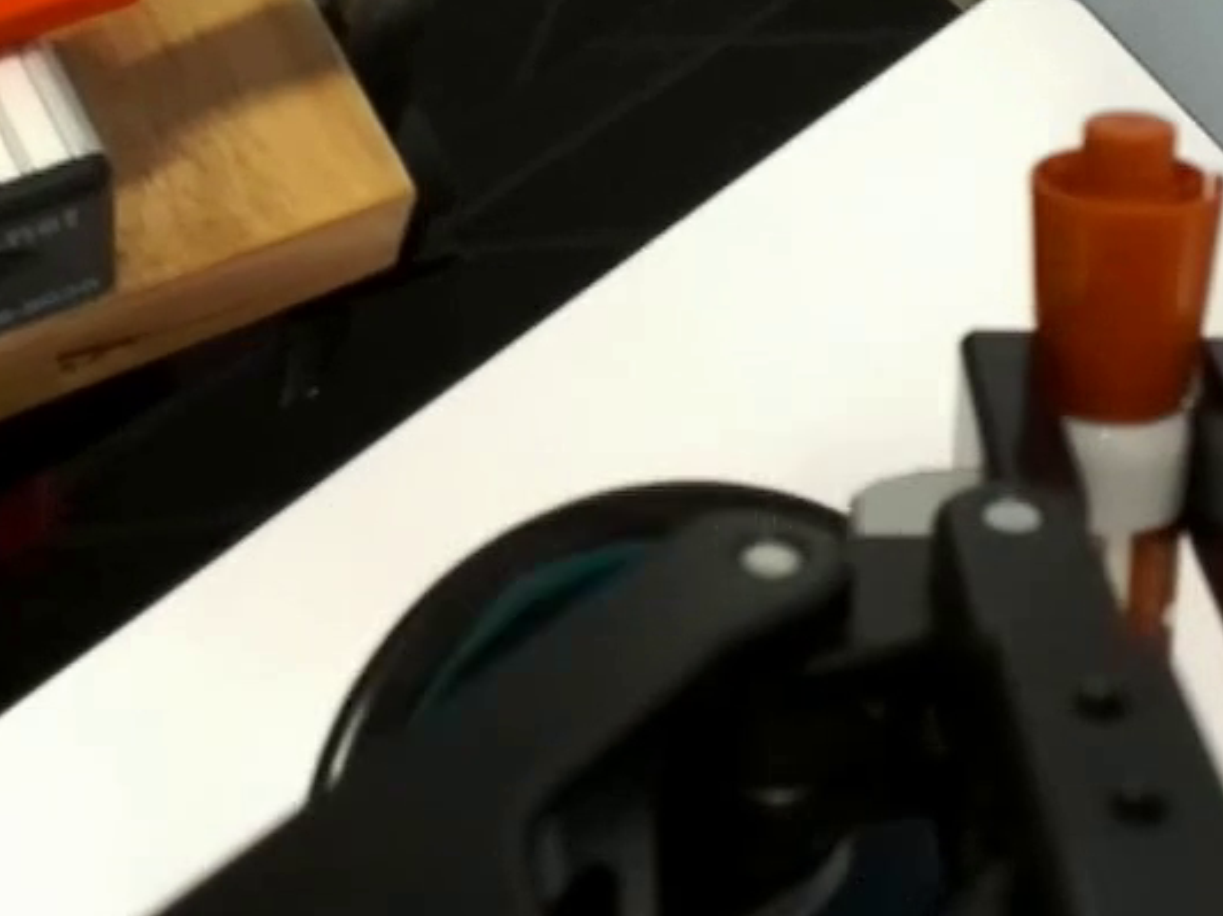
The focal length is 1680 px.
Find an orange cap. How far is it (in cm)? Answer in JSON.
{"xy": [1123, 200], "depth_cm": 16.8}
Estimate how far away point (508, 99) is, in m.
1.291
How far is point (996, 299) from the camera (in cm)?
38.2
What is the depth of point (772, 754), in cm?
11.9
